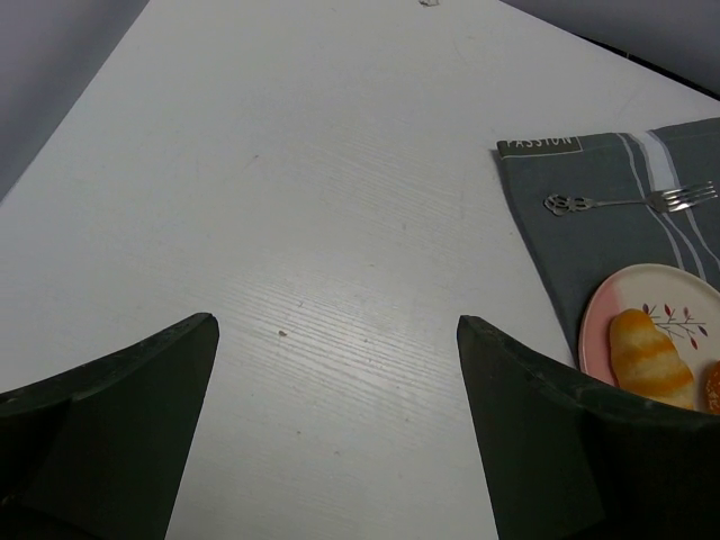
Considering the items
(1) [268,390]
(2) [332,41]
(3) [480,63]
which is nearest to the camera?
(1) [268,390]

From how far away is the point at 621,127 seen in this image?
0.520 m

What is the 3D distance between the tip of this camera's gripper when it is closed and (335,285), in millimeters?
243

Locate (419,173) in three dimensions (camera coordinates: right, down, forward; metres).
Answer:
(0.068, -0.101, 0.445)

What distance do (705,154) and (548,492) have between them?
2.038 feet

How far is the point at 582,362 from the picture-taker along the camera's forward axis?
40.2 cm

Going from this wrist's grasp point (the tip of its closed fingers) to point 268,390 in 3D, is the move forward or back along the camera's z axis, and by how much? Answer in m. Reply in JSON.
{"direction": "forward", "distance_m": 0.204}

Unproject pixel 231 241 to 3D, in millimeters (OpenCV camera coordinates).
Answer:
(-105, -29, 386)

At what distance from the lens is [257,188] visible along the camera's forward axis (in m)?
0.406

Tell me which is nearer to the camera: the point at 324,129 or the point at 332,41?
the point at 324,129

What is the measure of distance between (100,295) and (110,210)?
2.94 inches

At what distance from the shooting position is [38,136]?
400 millimetres

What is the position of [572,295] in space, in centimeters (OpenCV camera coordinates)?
(21.6, 2.1, 42.9)

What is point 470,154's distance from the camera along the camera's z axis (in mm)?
465

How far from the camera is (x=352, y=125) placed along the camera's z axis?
0.449 m

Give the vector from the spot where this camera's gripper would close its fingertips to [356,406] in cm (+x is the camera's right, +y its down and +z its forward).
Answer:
(0.9, 9.2, 21.3)

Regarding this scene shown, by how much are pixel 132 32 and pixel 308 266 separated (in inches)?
11.84

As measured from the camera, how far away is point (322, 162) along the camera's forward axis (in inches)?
16.85

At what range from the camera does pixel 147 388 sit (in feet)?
0.330

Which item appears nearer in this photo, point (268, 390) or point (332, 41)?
point (268, 390)

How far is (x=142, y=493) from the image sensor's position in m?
0.099

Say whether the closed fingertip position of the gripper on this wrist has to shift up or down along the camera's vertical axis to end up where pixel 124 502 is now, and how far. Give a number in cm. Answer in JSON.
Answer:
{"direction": "down", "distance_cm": 3.1}

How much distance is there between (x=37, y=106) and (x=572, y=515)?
506 millimetres

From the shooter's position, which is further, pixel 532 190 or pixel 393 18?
pixel 393 18

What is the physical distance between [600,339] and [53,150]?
52.8cm

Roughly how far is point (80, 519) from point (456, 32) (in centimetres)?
57.8

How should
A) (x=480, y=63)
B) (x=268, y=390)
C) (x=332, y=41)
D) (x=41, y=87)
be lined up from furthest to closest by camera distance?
(x=480, y=63)
(x=332, y=41)
(x=41, y=87)
(x=268, y=390)
